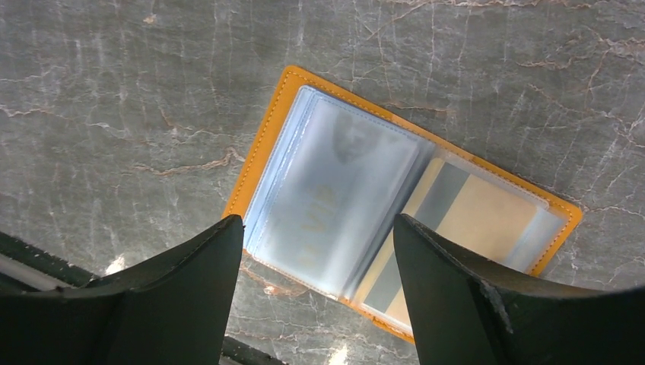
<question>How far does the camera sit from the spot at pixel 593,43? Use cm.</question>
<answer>14.4</answer>
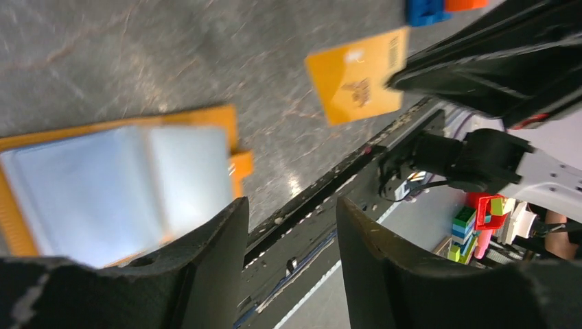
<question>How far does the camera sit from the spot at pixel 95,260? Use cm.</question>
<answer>20.5</answer>
